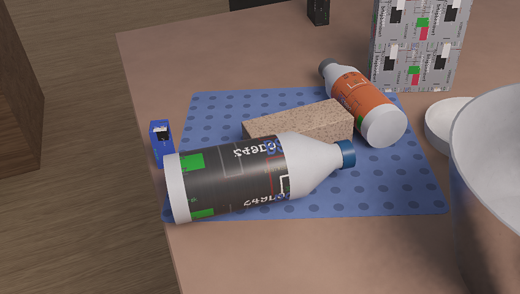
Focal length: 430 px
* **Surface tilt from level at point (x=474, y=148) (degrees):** 77
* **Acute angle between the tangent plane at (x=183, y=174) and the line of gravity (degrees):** 61
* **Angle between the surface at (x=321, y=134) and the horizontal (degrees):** 90
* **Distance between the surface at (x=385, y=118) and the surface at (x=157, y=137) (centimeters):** 25.0
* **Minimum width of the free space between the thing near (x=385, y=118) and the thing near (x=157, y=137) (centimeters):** 20.9
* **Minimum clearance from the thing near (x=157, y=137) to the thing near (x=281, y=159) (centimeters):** 4.0
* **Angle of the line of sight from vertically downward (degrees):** 52
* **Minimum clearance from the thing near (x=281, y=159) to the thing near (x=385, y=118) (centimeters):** 4.1
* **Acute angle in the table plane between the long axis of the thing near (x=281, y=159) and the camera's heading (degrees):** 79
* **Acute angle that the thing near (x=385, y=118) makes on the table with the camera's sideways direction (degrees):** 73
